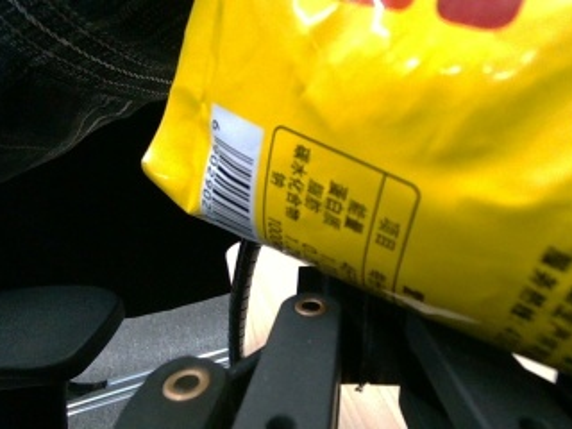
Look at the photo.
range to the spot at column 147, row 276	1.116 m
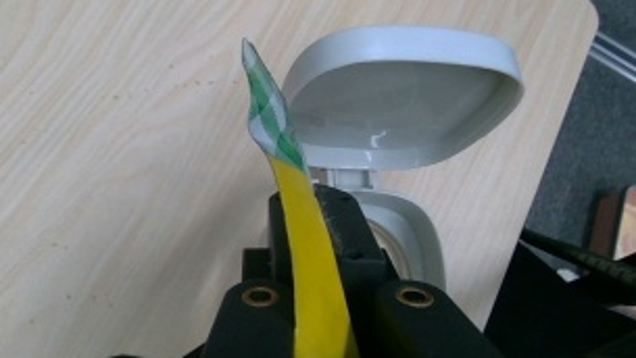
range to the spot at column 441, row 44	0.127 m
